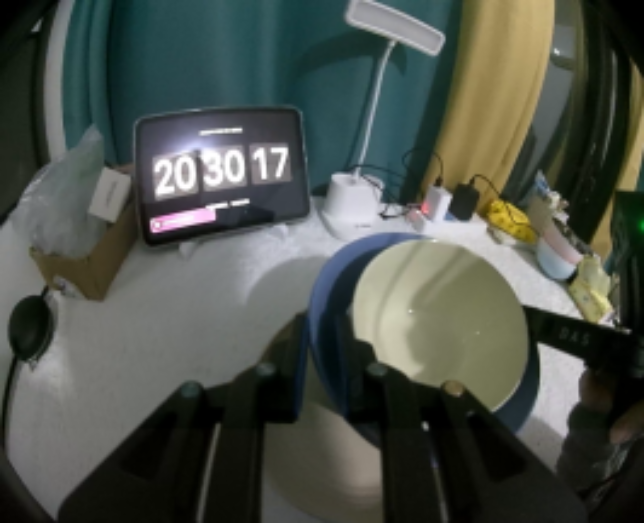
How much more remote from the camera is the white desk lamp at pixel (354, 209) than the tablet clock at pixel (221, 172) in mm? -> 87 mm
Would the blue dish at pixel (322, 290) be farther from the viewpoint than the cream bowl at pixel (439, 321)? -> No
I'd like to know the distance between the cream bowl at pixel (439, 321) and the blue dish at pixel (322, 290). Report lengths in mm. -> 98 mm
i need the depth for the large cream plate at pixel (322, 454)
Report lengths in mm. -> 143 mm
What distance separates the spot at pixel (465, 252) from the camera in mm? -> 155 mm
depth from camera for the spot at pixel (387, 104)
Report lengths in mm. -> 338 mm
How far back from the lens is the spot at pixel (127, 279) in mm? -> 235 mm
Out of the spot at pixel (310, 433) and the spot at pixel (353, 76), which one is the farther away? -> The spot at pixel (353, 76)
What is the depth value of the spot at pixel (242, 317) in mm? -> 234 mm
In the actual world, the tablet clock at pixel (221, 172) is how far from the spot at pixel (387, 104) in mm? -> 282 mm
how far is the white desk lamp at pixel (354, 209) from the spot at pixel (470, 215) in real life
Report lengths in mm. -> 255 mm
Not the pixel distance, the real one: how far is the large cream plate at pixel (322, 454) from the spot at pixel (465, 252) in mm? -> 183 mm
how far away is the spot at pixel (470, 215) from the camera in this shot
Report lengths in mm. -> 429 mm
